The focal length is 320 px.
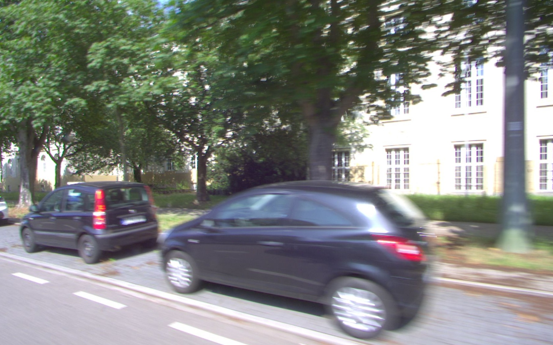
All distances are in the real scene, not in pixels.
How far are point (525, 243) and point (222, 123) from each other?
9.66 meters

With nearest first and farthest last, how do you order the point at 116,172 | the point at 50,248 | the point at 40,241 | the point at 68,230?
the point at 68,230 → the point at 40,241 → the point at 50,248 → the point at 116,172

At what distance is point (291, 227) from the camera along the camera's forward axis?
11.9ft

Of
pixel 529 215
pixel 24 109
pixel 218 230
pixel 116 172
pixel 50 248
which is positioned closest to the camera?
pixel 218 230

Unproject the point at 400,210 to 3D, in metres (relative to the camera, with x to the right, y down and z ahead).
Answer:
(1.39, 0.41, 3.62)

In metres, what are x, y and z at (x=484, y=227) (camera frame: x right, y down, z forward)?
(5.52, 1.41, 8.63)

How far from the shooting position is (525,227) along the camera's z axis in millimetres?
5786

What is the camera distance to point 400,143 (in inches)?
918

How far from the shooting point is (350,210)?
3254 millimetres

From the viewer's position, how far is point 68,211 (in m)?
6.38

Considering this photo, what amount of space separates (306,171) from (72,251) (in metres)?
16.4

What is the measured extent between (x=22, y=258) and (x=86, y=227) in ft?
6.72

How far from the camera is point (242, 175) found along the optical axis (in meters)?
23.4

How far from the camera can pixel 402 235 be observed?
319 cm

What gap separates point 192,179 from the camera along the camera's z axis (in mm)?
35696

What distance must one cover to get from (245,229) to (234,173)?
2024 cm

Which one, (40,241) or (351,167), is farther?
(351,167)

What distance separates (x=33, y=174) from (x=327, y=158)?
51.8ft

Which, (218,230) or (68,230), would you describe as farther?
(68,230)

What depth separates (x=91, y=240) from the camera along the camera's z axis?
232 inches

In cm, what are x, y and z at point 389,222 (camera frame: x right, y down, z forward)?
(111, 48, 318)

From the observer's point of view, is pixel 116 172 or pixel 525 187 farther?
pixel 116 172

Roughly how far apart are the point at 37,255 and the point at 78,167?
29329 mm
